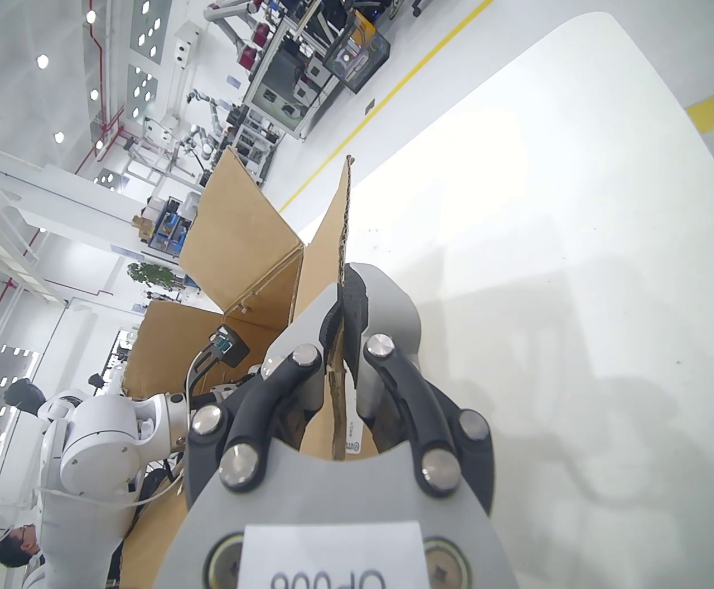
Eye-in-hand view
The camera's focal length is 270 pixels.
1. Could you estimate how much farther the spot at (122,308) is from the camera than the spot at (346,496), in metres?
5.60
2. Of the spot at (563,67) and the spot at (263,66), which lies nearer to the camera?
spot at (563,67)
3. The spot at (570,77) vs the spot at (364,170), which is nearer the lens?
spot at (570,77)
4. Quick check: how far is the spot at (570,77) from the spot at (346,496), in metres?
0.41
5. Say the depth of the spot at (393,138). Measure in metres.
1.75
